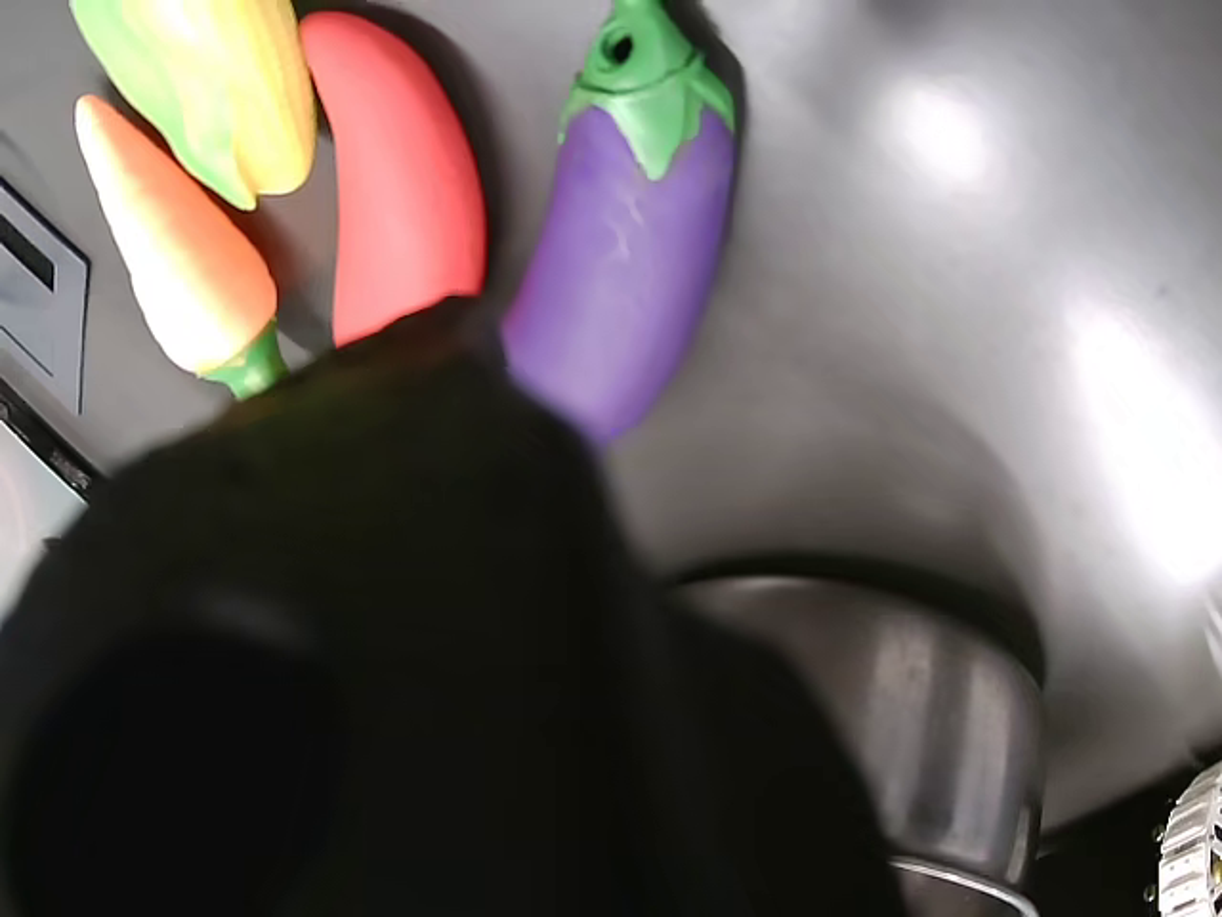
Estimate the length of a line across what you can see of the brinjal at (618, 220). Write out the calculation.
Real span ~ 3.9 cm
Edge pixels: (550, 201), (721, 249)
Apparent span = sqrt((721 - 550)**2 + (249 - 201)**2) = 178 px
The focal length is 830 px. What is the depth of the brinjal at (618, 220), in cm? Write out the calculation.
Depth = focal length * real span / apparent span = 830 * 3.9 / 178 = 18.2 cm
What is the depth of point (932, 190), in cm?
16.5
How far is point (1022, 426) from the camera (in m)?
0.201
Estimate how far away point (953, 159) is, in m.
0.157
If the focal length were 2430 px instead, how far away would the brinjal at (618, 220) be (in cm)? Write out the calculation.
Depth = focal length * real span / apparent span = 2430 * 3.9 / 178 = 53.2 cm
